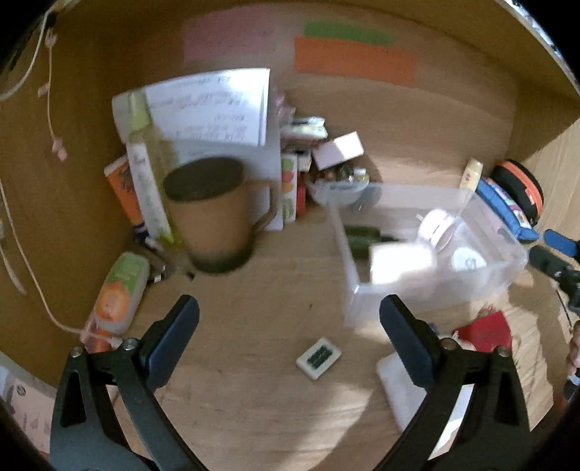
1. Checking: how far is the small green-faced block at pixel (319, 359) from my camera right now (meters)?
0.166 m or so.
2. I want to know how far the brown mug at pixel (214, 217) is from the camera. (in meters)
0.202 m.
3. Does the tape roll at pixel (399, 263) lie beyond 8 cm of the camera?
Yes
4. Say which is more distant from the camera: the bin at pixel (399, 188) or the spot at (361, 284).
I think the bin at pixel (399, 188).
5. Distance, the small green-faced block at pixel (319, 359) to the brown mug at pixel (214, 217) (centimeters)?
Close to 15.8 cm.
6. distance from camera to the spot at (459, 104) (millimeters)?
282 mm or so.
